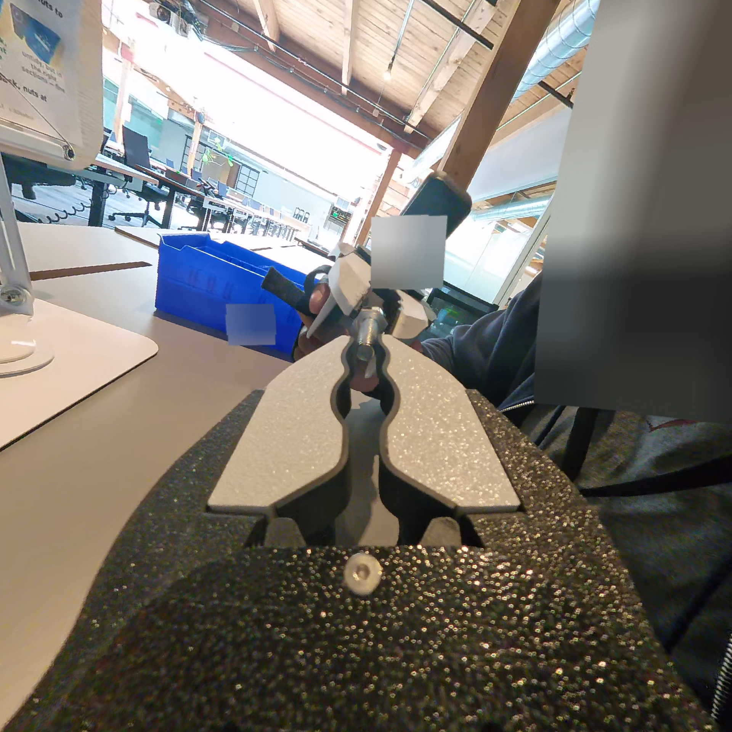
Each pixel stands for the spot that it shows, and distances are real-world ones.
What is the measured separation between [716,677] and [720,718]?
0.062 ft

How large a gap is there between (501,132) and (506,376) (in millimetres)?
5647

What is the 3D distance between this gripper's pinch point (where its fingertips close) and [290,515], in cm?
9.0

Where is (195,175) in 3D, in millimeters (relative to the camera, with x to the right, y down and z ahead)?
(-2448, -2726, 4397)

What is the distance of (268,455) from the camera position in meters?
0.073

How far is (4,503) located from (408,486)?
0.221m

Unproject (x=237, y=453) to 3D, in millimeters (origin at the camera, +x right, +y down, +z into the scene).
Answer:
(-31, 21, 73)

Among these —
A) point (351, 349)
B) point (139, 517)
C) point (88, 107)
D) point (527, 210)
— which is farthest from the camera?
point (527, 210)

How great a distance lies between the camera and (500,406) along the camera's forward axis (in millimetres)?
399

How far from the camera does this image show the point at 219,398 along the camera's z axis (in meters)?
0.313

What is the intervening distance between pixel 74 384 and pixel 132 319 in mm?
166

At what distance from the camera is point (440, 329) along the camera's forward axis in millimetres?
1971

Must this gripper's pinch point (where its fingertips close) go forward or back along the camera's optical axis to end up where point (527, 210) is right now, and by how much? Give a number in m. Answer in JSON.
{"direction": "forward", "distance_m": 3.990}

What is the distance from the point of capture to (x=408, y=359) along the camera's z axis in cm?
10.7

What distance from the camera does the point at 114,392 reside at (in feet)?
0.852

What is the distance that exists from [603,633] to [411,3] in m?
4.957

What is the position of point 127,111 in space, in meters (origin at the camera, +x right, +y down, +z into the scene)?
(-3.821, -4.065, 4.913)

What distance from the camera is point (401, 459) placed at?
7.2cm

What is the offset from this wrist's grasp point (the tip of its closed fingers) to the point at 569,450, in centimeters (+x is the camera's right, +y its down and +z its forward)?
(18.1, 8.7, 13.1)

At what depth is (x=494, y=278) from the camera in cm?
372.4

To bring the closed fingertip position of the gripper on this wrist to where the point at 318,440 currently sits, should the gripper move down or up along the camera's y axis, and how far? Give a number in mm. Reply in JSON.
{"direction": "down", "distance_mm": 30}

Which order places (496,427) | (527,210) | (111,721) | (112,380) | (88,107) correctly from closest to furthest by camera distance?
1. (111,721)
2. (496,427)
3. (112,380)
4. (88,107)
5. (527,210)

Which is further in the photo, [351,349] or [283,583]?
[351,349]

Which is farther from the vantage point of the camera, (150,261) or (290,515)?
(150,261)

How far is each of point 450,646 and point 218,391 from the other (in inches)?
12.96

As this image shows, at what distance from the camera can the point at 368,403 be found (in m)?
0.452

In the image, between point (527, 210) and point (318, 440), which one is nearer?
point (318, 440)
